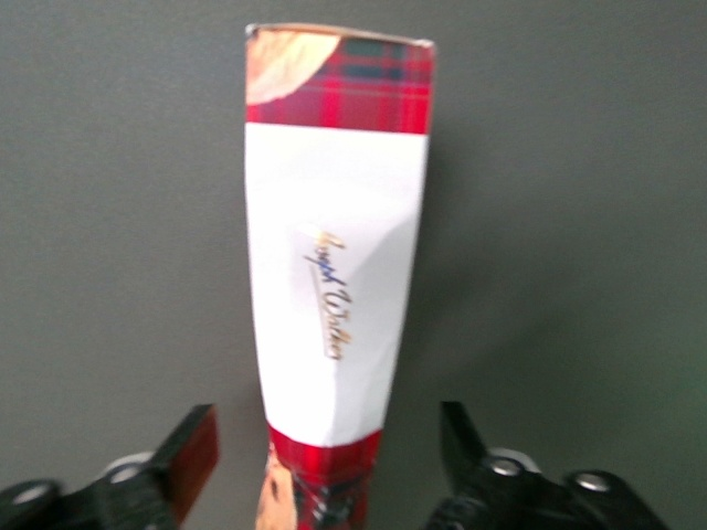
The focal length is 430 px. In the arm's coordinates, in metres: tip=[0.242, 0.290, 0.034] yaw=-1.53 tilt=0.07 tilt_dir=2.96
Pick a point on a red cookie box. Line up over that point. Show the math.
Red cookie box: pixel (335, 276)
Where the gripper would land: (324, 407)
Gap right in the image: about 0.008 m
Gap up in the image: about 0.063 m
Image right, in the arm's axes = (cos(yaw), sin(yaw)) = (cos(-1.53), sin(-1.53)) = (0.041, -0.999)
Image up, in the arm's axes = (-sin(yaw), cos(yaw)) = (0.999, 0.041)
Move = gap right * image right + gap up * image up = 0.008 * (0.041, -0.999) + 0.063 * (0.999, 0.041) = (0.063, -0.005) m
Target = tip + move = (0.242, 0.290) + (0.063, -0.005) = (0.305, 0.285) m
Distance to move = sqrt(0.063^2 + (-0.005)^2) = 0.063 m
Lined up before the move (within 0.02 m)? 0.063 >= 0.02, so no
